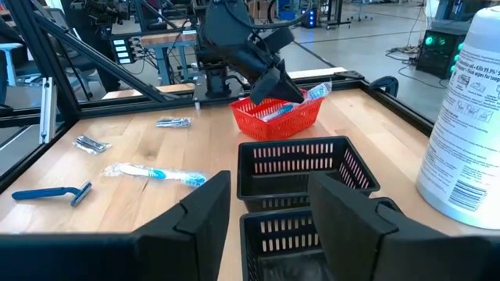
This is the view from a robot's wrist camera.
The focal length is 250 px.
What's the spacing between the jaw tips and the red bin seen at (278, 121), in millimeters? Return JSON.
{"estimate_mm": 334}
